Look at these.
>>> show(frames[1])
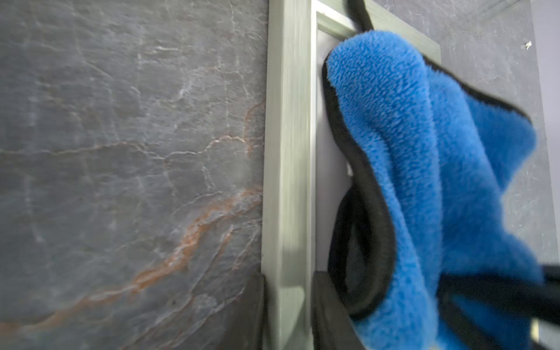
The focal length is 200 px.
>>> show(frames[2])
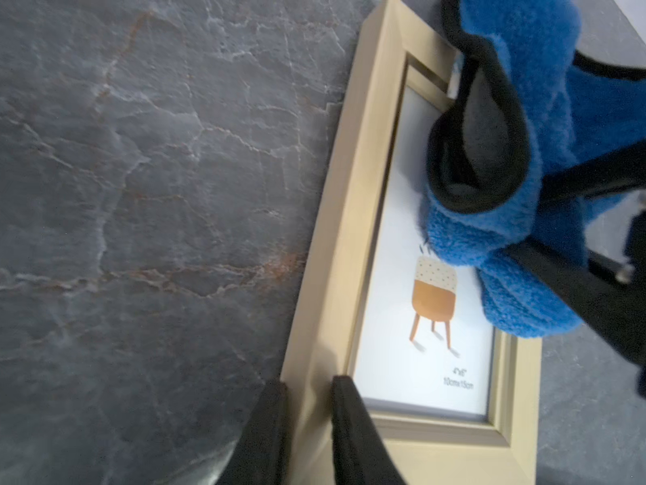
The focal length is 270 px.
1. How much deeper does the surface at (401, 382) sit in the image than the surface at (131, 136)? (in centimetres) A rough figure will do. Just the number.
3
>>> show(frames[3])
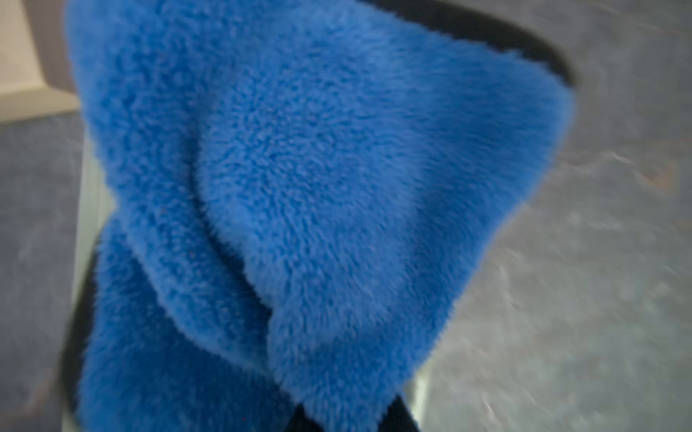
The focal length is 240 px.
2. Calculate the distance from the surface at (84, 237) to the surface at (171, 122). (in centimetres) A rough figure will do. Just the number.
10
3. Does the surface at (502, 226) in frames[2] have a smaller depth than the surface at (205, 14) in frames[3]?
Nope.
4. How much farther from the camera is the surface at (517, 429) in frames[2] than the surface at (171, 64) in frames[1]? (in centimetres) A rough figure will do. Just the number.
6
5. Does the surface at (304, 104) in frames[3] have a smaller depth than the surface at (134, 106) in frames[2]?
Yep.
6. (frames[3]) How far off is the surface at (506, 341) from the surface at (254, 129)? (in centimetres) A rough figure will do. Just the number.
15
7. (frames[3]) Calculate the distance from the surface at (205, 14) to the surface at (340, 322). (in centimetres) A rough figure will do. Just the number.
8
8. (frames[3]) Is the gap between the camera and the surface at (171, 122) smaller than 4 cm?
Nope.
